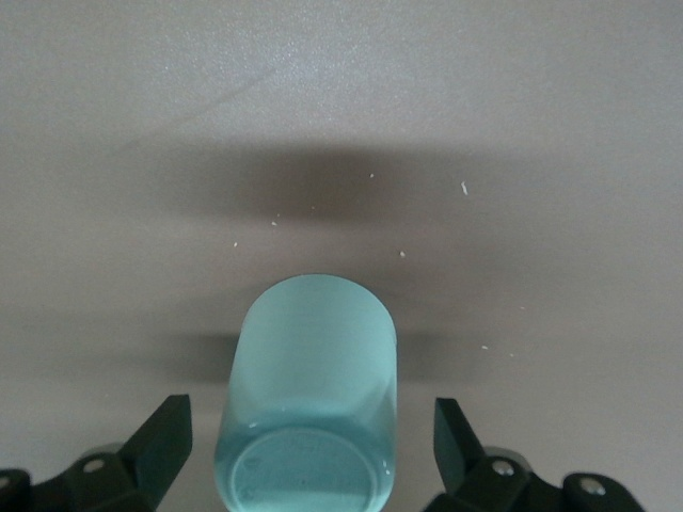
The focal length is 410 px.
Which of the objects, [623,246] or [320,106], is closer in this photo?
[320,106]

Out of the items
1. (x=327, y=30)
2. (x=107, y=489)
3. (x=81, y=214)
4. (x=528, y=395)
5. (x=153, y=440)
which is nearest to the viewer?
(x=107, y=489)

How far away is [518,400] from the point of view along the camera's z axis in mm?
214

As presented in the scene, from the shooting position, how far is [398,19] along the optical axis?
157 mm

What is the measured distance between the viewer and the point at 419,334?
201 millimetres

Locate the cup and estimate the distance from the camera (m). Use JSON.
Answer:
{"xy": [315, 364], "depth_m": 0.136}

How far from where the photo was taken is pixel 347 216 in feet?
0.598

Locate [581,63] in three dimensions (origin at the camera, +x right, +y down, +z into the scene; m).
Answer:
(0.094, -0.077, 0.163)

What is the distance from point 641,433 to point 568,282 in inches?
4.12

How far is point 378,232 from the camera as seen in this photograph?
0.185 metres

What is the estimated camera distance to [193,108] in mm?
167

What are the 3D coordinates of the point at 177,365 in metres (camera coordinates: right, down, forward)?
(-0.083, 0.054, 0.205)

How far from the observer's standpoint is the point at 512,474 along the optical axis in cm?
10.1

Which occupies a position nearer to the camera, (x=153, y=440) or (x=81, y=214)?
(x=153, y=440)

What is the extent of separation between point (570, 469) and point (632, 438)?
0.037 meters

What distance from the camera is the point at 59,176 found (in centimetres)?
17.5

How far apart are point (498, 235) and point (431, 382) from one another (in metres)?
0.082

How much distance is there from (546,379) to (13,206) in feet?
0.867
